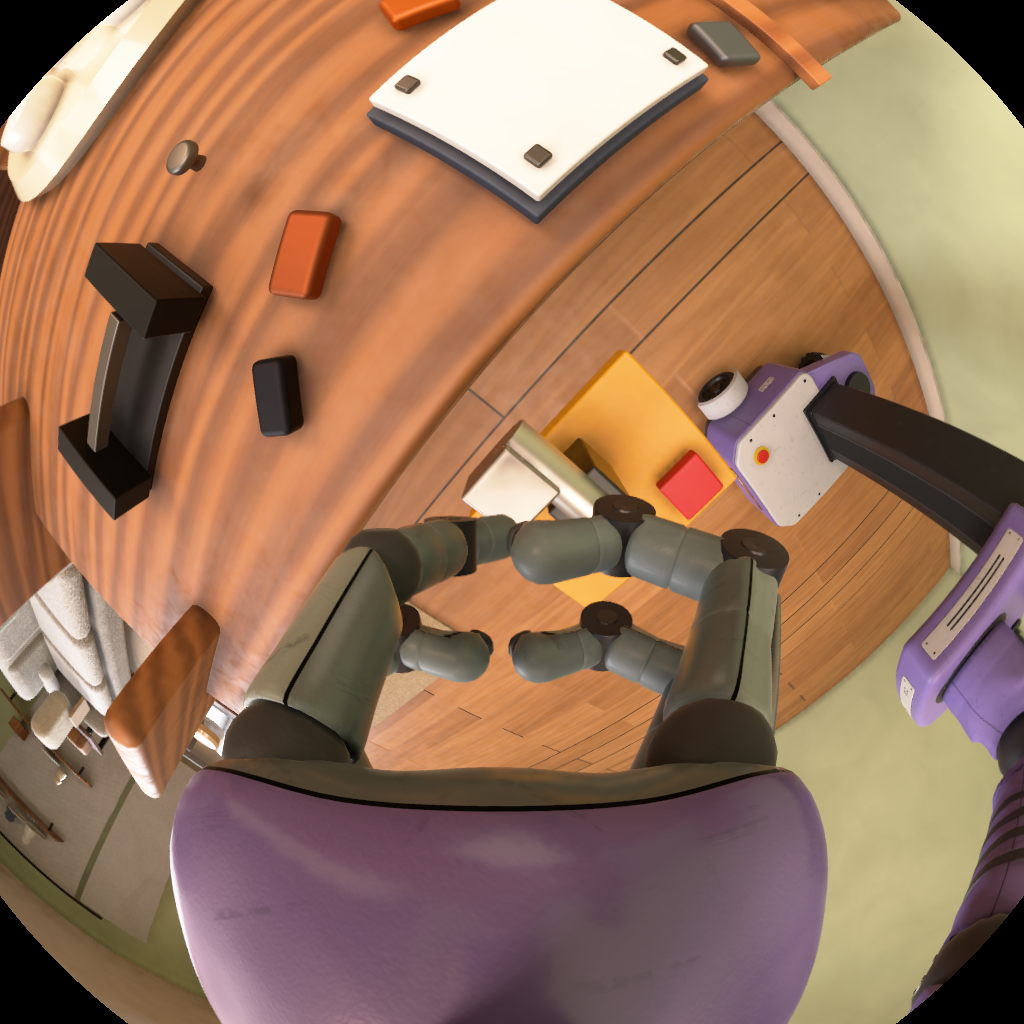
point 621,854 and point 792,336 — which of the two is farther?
point 792,336

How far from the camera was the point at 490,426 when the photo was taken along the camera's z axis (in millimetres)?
1017

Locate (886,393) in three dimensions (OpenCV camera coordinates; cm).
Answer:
(136.2, -43.1, 88.1)

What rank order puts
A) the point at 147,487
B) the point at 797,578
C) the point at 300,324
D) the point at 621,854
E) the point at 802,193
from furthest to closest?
the point at 797,578
the point at 802,193
the point at 147,487
the point at 300,324
the point at 621,854

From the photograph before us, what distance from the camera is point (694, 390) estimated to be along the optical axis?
3.115 feet

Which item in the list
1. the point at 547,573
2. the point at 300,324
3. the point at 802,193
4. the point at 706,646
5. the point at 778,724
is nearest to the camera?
the point at 706,646

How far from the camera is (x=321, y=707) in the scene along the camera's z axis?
4.2 cm

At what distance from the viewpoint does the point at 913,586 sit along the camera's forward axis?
4.187 ft

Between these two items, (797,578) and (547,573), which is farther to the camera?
(797,578)

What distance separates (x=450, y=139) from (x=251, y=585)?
39.8cm

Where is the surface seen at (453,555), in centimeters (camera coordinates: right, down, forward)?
(-1.5, 1.1, 10.0)

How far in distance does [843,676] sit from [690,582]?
265.1 cm

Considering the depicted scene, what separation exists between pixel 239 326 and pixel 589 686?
162.4 cm

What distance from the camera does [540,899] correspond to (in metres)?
0.018

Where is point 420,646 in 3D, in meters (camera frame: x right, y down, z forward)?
(-0.026, 0.038, 0.103)

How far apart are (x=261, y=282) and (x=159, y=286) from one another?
0.079 m

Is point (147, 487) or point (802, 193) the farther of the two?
point (802, 193)

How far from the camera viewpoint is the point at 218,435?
0.250 m

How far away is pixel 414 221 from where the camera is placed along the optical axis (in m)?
0.187

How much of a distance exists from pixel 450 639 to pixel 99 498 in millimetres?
373

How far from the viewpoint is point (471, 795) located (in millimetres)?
29

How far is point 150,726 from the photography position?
8.39 inches

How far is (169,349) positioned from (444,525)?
1.000 ft
